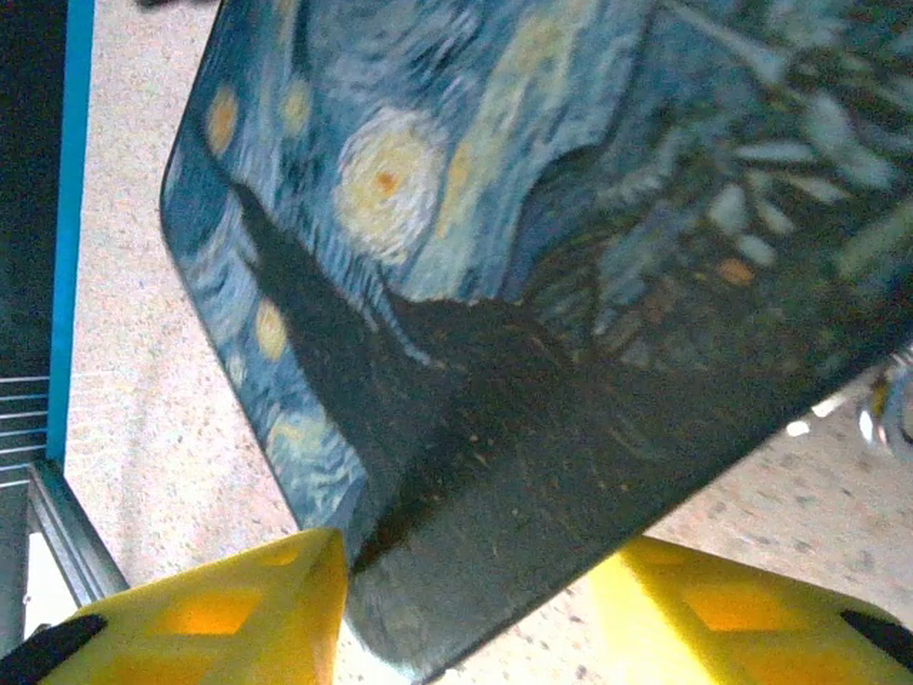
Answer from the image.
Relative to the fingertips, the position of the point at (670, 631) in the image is lower.
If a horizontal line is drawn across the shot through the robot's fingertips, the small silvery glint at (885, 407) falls above it.
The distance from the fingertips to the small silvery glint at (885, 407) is 0.084 m.
